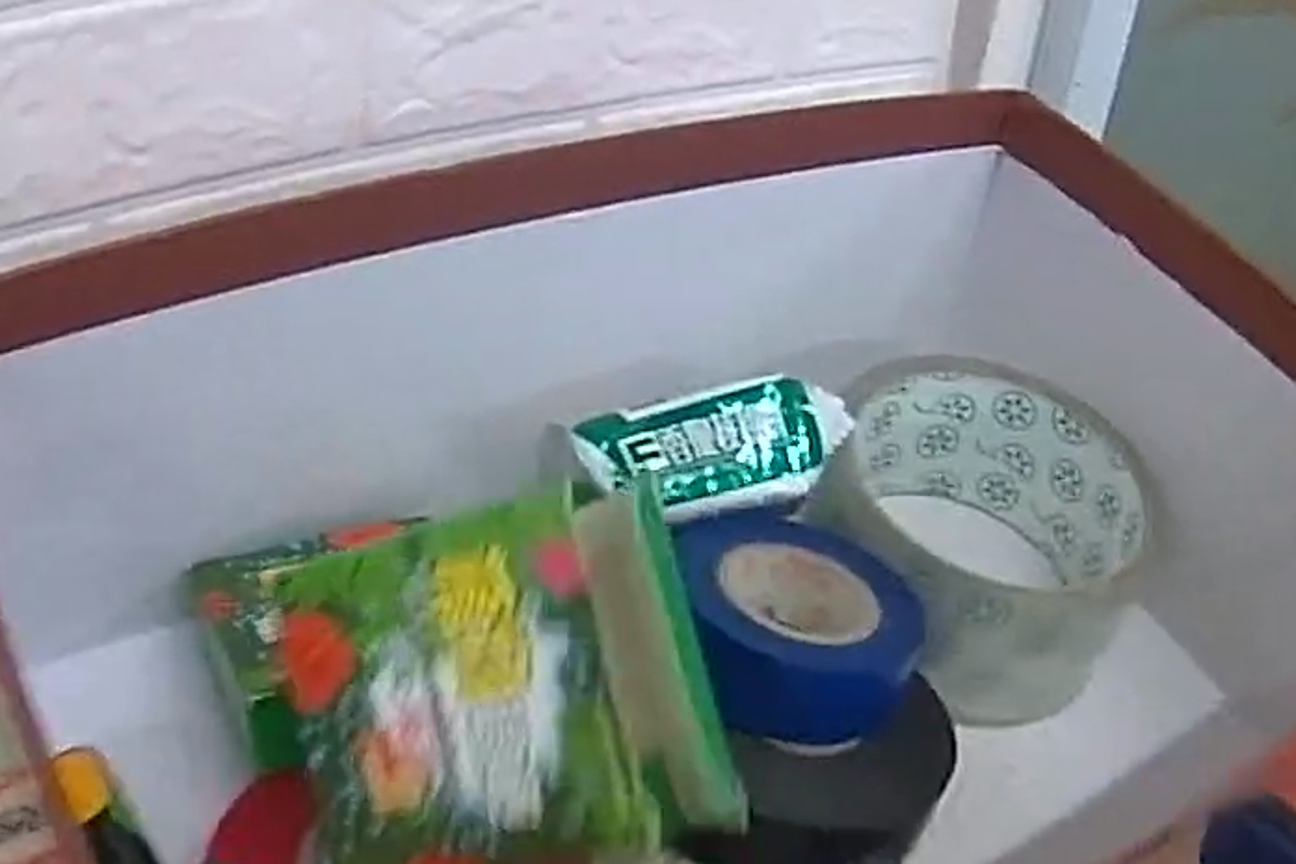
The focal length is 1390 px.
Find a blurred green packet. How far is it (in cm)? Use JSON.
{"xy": [463, 712], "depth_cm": 23.1}
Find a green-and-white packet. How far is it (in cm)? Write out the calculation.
Pixel: (726, 435)
Opposite edges: (695, 393), (720, 513)
Span in the image = sqrt((720 - 695)^2 + (513 - 393)^2) = 123 px
Physical span ≈ 2.7 cm
Depth = focal length * physical span / span in the image = 1390 * 2.7 / 123 = 30.5 cm
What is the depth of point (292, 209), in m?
0.259
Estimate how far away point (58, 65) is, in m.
0.391
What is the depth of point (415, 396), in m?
0.307
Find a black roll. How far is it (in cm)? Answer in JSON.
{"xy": [856, 798], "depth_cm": 26.2}
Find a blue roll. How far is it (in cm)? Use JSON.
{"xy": [806, 621], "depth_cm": 28.2}
